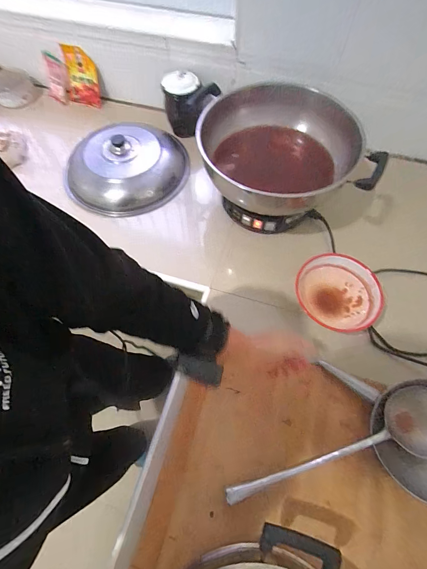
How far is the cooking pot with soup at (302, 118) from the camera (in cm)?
67.1
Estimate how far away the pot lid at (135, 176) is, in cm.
81.6
